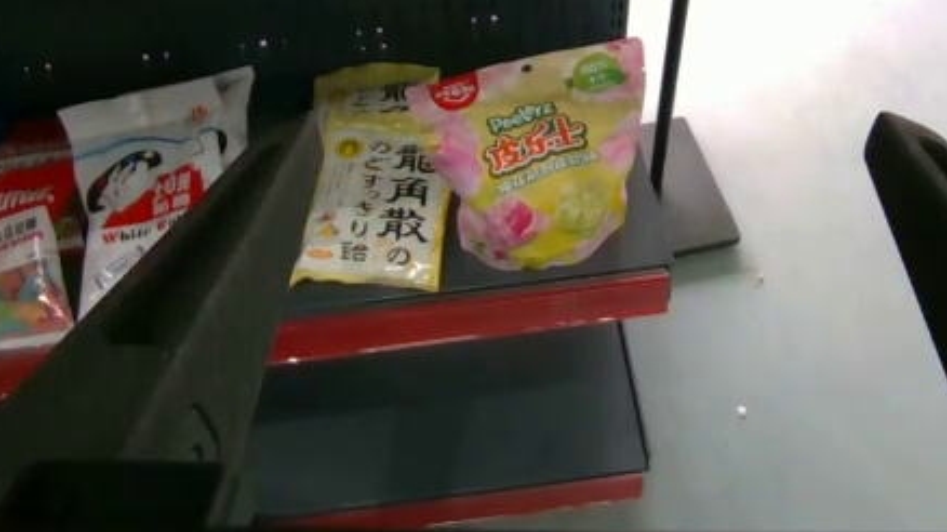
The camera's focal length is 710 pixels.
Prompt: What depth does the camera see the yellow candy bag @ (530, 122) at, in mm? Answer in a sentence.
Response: The camera is separated from the yellow candy bag @ (530, 122) by 532 mm.

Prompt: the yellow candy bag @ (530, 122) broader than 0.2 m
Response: No.

